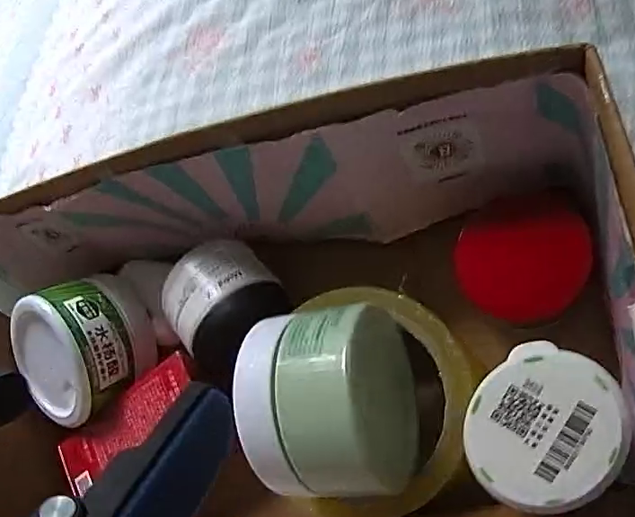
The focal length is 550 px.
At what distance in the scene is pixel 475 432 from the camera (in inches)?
4.96

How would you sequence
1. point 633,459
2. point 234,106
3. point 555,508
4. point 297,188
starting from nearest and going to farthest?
1. point 555,508
2. point 633,459
3. point 297,188
4. point 234,106

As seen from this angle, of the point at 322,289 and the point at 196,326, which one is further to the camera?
the point at 322,289

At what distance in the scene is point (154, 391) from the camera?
250 mm

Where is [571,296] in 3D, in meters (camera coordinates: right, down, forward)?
(0.091, 0.014, 0.184)

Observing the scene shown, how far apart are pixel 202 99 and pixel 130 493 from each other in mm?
310

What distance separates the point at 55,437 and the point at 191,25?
0.30 metres

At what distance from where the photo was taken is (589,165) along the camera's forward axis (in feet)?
0.60

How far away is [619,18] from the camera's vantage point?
0.814 ft

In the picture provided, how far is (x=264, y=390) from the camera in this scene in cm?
17.4

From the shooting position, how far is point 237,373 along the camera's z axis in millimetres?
182

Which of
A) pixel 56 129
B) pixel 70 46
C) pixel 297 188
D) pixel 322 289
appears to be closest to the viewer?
pixel 297 188

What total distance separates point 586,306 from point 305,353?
0.401 ft

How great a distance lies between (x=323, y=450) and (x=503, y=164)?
132 millimetres

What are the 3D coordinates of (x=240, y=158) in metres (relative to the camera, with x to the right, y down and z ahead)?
(-0.031, -0.038, 0.214)

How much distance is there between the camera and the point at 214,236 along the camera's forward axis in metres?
0.28

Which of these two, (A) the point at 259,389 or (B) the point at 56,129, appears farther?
(B) the point at 56,129

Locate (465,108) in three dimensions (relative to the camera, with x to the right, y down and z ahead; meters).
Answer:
(0.050, -0.052, 0.181)

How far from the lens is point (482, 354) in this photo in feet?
0.75

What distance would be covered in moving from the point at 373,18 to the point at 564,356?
0.862 feet

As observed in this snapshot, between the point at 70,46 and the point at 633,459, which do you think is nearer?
the point at 633,459

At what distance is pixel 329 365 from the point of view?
0.17 metres

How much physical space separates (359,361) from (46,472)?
0.22 metres
